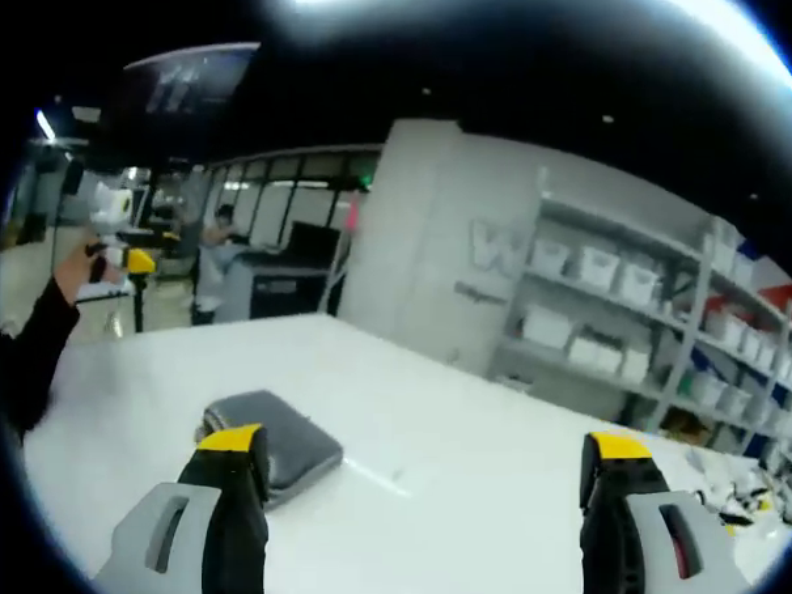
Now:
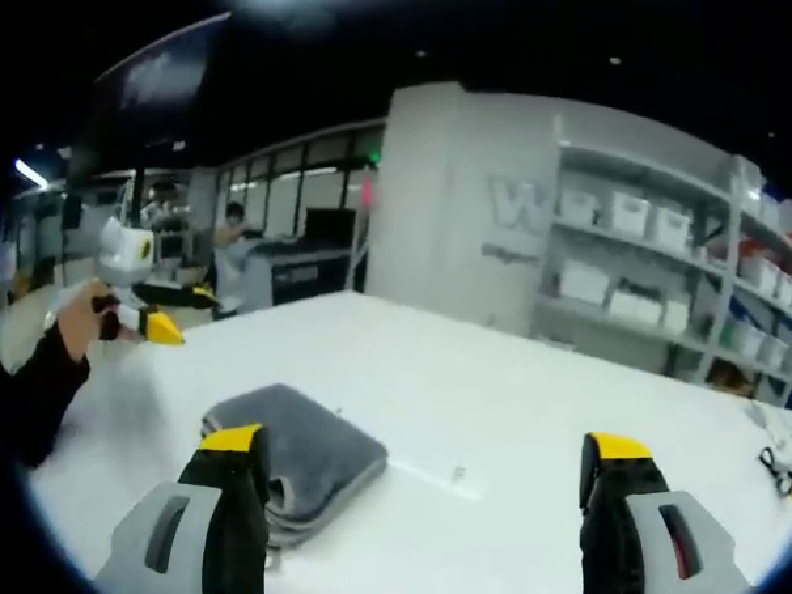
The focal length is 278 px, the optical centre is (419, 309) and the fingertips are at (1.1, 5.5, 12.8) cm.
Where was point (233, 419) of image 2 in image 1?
[231, 412]
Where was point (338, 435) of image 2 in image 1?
[309, 432]
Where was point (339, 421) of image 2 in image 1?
[310, 424]
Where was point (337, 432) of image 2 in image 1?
[309, 430]
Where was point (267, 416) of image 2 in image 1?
[257, 414]
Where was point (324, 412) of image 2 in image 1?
[299, 416]
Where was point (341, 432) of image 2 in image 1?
[311, 431]
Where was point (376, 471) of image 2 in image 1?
[333, 464]
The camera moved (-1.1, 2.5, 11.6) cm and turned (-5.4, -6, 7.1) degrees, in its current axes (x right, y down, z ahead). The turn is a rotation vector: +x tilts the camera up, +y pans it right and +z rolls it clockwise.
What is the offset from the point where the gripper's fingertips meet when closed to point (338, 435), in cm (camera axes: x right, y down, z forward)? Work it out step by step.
Match in image 1: (309, 432)
Lens distortion: too large to triangulate
Estimated depth ≈ 27.8 cm
Right of the camera ≈ -9.1 cm
Down from the camera ≈ 14.0 cm
From the fingertips = (right, down, depth) - fingertips = (-9.1, 14.0, 27.8) - (1.1, 5.5, 12.8) = (-10.2, 8.5, 15.0) cm
If I closed now, would that point be between the fingertips? no
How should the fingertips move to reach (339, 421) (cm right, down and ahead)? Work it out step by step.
Match in image 1: (310, 424)
Lens distortion: too large to triangulate
Estimated depth ≈ 30.6 cm
Right of the camera ≈ -9.6 cm
Down from the camera ≈ 13.6 cm
From the fingertips = (right, down, depth) - fingertips = (-9.6, 13.6, 30.6) - (1.1, 5.5, 12.8) = (-10.7, 8.1, 17.8) cm
If I closed now, would that point be between the fingertips? no
